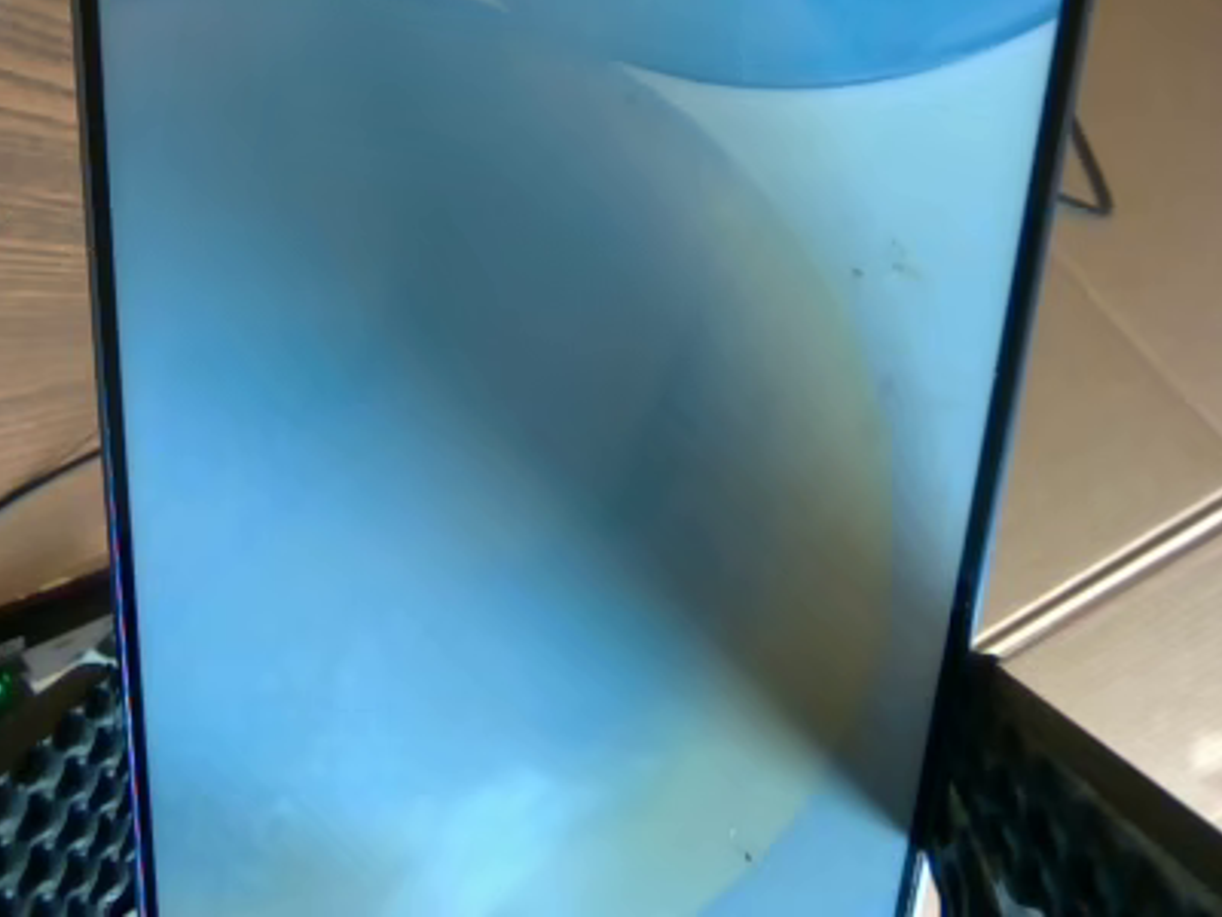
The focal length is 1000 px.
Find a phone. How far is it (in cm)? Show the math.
Pixel: (578, 93)
Edges: (99, 366), (1018, 366)
Apparent span = 1018 - 99 = 919 px
Real span ≈ 7.5 cm
Depth = focal length × real span / apparent span = 1000 × 7.5 / 919 = 8.2 cm
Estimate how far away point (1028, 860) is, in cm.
8.1
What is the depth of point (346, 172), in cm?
7.7
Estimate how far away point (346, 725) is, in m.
0.092
